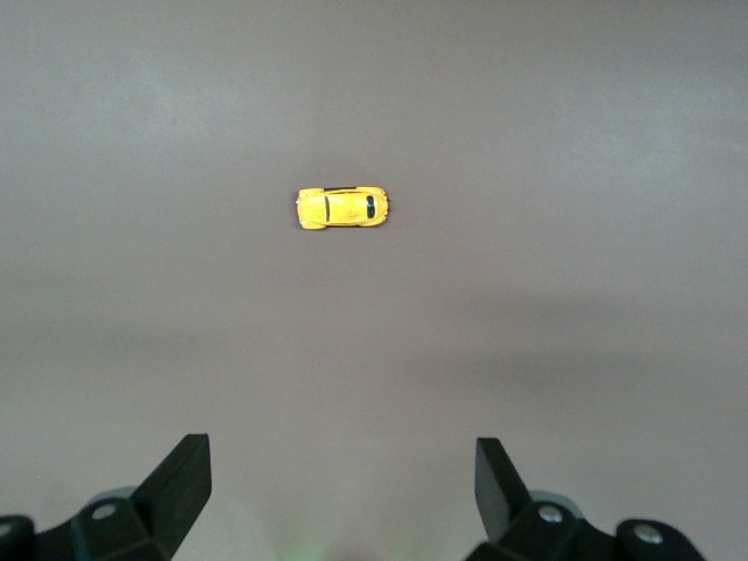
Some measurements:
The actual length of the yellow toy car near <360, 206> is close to 10.7 cm.
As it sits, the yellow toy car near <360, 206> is 3.9 cm tall.
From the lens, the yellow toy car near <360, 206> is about 51.7 cm away.
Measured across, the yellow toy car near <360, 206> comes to 4.4 cm.
